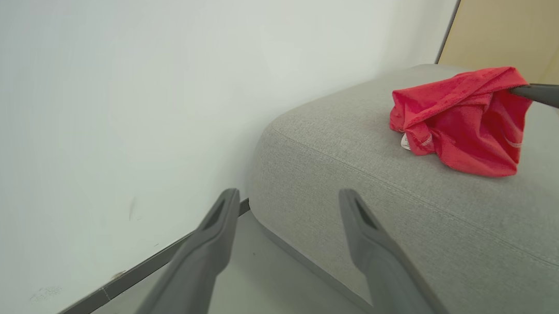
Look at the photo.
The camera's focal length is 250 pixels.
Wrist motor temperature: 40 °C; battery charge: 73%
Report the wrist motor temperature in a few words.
40 °C

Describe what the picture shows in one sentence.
A crumpled red cloth rests on a grey upholstered piece of furniture beside a white wall, with dark gripper fingers in the foreground and another dark object touching the cloth at the right.

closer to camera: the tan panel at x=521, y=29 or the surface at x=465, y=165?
The surface at x=465, y=165

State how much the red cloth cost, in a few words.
Can't tell from the photo.

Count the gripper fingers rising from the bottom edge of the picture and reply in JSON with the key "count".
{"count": 2}

